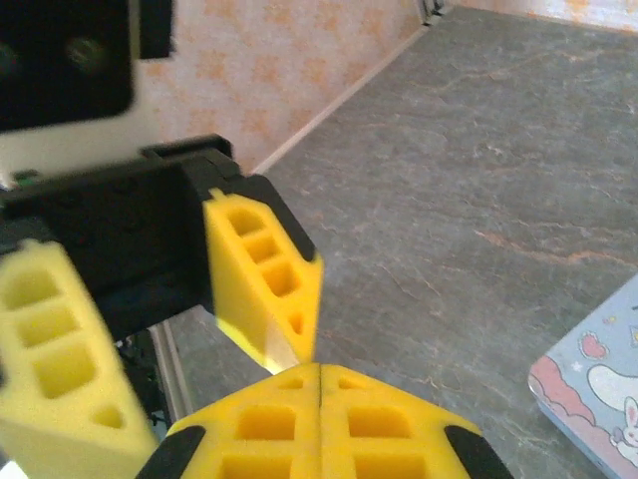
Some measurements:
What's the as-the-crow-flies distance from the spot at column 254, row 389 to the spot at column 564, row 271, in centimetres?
37 cm
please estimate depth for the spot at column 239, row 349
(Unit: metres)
0.49 m
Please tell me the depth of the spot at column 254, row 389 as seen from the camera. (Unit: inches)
3 in
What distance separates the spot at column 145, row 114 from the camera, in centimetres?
13 cm
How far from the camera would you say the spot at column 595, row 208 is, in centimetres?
38 cm
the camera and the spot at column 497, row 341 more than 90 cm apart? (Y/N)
N
